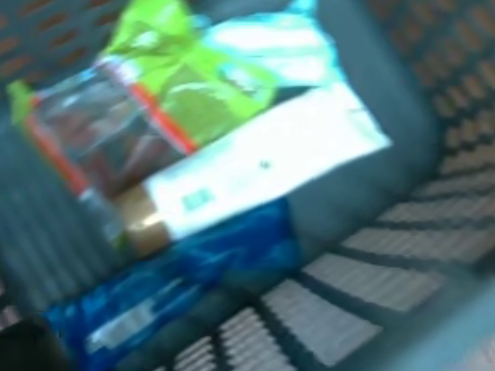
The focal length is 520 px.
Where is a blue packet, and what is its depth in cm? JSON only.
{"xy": [102, 324], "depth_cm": 35.4}
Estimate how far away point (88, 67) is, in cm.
37.9
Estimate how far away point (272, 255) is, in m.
0.380
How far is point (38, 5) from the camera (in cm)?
31.3
